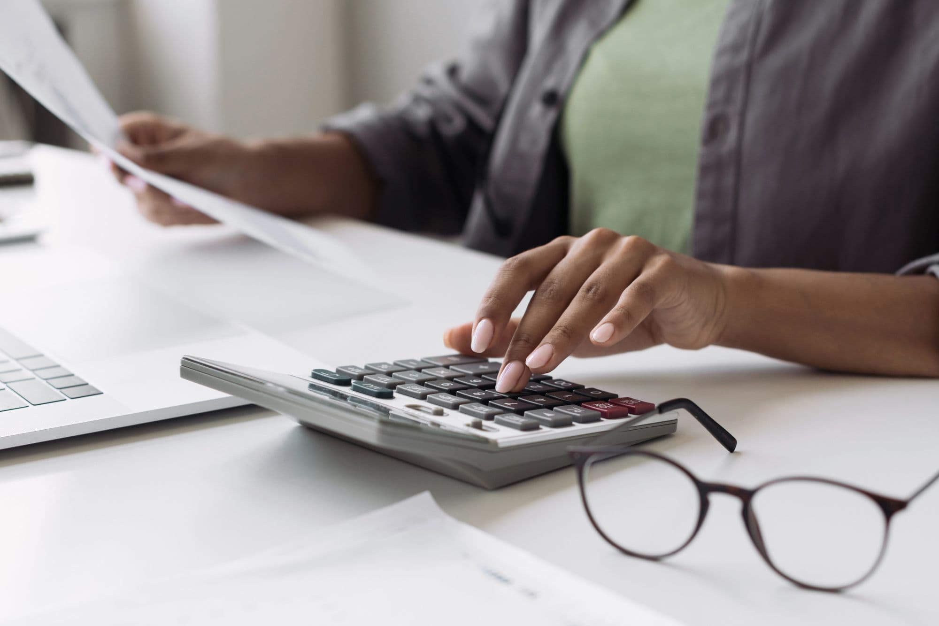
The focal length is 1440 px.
The actual length of the calculator seen at (443, 411) is close to 185 millimeters.
The calculator seen at (443, 411) is at a depth of 545 millimeters.
